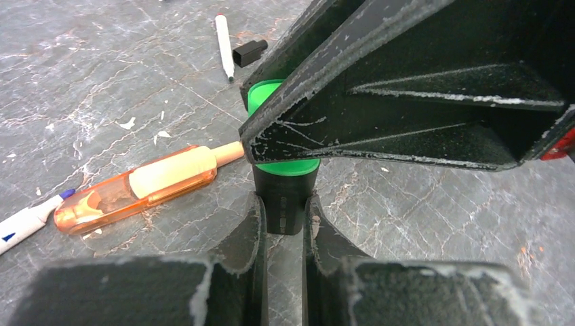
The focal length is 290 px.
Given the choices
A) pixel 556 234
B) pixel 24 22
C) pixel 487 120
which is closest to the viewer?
pixel 487 120

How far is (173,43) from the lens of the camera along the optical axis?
0.824ft

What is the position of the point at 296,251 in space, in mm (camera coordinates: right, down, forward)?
(1, 24, 79)

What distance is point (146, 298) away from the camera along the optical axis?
0.031m

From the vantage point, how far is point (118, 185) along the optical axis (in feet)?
0.531

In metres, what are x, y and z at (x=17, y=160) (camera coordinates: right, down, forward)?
(-0.163, -0.002, 0.172)

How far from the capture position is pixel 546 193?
0.762ft

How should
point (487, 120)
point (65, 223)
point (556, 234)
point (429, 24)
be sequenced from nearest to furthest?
point (429, 24)
point (487, 120)
point (65, 223)
point (556, 234)

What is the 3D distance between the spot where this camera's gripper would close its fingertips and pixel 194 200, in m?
0.064

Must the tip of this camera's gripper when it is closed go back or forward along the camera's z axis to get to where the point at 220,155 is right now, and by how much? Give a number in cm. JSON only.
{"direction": "forward", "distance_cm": 3.7}

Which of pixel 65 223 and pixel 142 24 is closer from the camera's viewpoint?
pixel 65 223

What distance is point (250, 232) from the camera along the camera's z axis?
93 mm

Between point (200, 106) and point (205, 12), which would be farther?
point (205, 12)

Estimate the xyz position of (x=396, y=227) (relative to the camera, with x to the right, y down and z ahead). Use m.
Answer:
(0.069, 0.042, 0.192)

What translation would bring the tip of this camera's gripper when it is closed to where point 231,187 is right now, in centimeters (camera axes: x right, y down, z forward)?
(-3.7, -0.4, 3.8)

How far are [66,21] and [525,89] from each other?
31.6 cm

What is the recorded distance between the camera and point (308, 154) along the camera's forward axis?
0.092m

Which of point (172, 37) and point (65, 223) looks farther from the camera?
point (172, 37)

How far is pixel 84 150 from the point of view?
0.183 metres

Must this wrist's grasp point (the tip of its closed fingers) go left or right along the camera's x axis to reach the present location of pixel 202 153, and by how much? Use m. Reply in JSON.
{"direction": "left", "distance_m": 0.054}

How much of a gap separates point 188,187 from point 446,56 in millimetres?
149

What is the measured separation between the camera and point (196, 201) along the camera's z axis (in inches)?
7.01

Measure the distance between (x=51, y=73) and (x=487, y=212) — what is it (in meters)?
0.333

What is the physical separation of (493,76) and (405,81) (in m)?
0.022

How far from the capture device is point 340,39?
6.8 centimetres

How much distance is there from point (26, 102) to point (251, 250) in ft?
0.700

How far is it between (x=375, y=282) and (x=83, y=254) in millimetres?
172
